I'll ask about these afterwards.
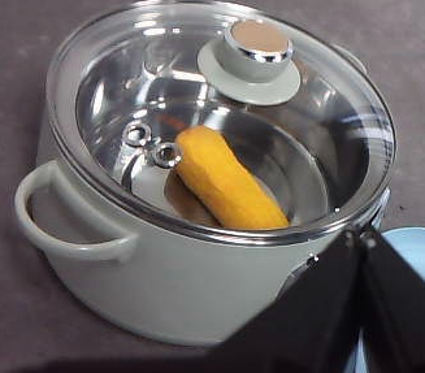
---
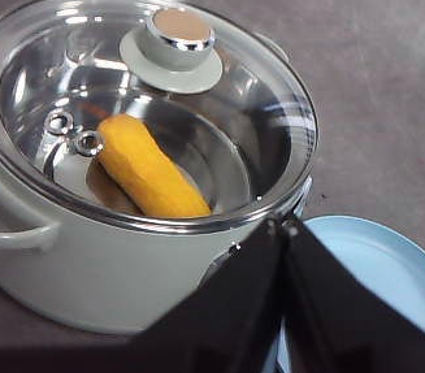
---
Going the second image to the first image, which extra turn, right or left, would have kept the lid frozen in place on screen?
Right.
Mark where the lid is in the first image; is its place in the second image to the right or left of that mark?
Left.
